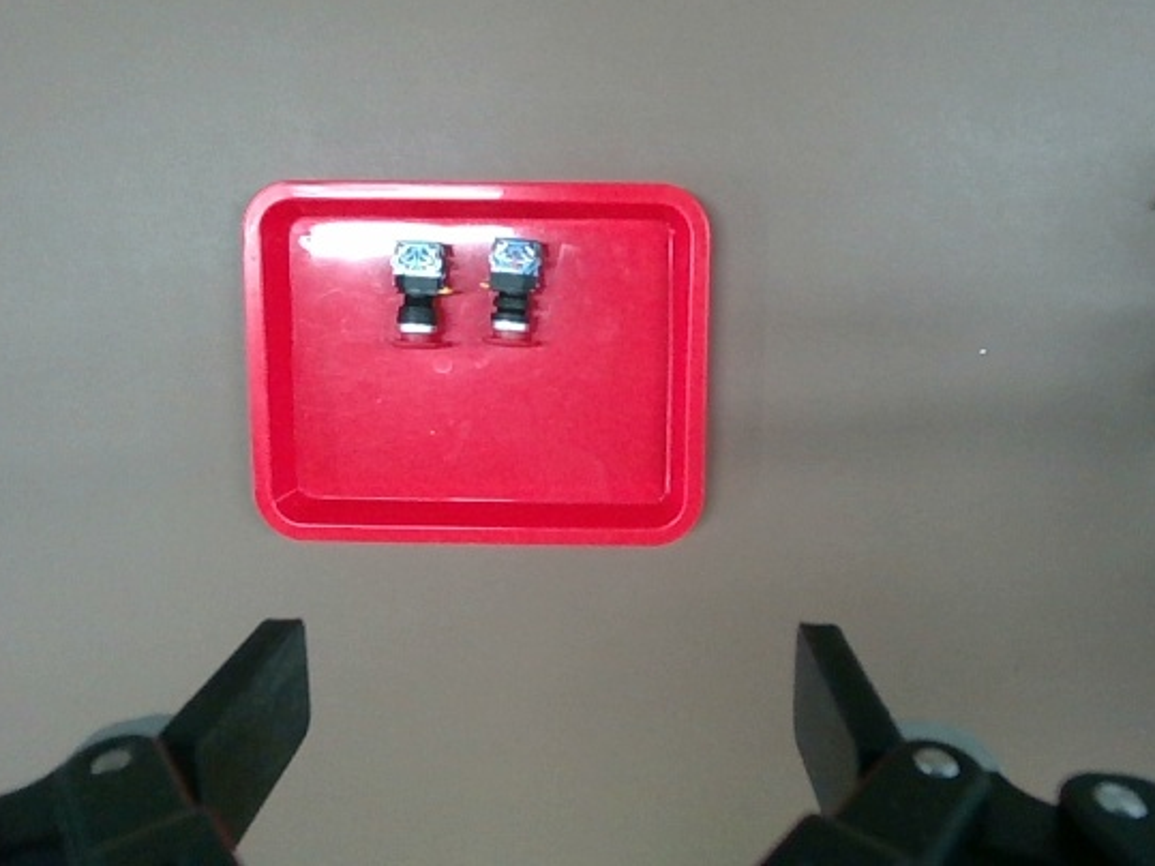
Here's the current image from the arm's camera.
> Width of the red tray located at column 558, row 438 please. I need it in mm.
About 331 millimetres, judging by the image.
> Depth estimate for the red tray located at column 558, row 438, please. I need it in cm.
Around 63.6 centimetres.
